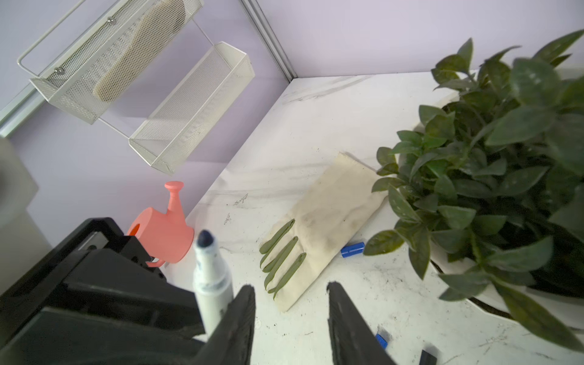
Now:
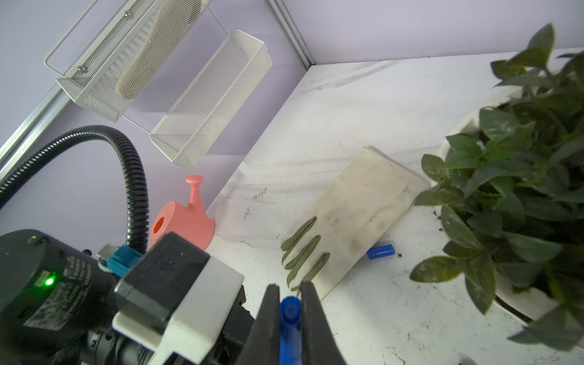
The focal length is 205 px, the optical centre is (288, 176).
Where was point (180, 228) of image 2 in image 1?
[156, 235]
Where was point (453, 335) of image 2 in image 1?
[418, 324]
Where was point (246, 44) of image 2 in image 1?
[230, 55]
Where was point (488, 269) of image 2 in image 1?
[425, 238]
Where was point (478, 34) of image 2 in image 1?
[436, 54]
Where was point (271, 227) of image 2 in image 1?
[251, 231]
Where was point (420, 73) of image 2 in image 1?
[389, 86]
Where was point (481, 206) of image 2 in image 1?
[427, 191]
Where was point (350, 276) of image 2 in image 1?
[325, 275]
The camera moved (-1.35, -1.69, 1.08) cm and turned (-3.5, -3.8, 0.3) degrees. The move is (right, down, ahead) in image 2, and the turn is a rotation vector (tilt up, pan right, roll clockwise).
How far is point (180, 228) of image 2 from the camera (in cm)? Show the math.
In image 1: (156, 235)
Lens distortion: small
Corrected for the turn = (156, 235) rotated by (3.5, 3.8, -0.3) degrees = (177, 220)
Parallax in y = 220 − 228 = -8 px, too small to triangulate
Depth ≈ 48.8 cm
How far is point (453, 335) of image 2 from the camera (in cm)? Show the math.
In image 1: (418, 324)
Lens distortion: small, but non-square pixels can throw off triangulation
Depth ≈ 21.0 cm
